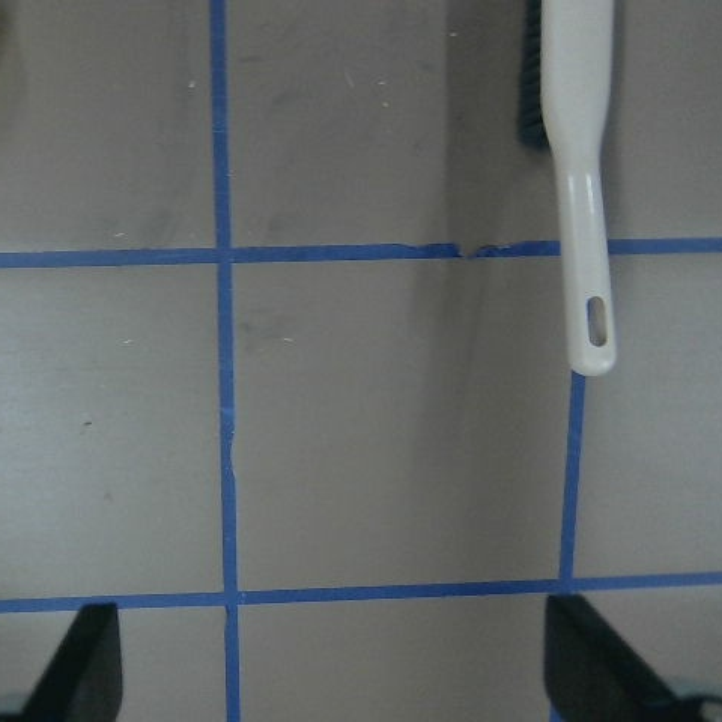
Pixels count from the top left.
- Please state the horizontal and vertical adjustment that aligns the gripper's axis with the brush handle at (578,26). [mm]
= 154 right and 220 up
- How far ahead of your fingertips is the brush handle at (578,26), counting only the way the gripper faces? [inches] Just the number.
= 9.9
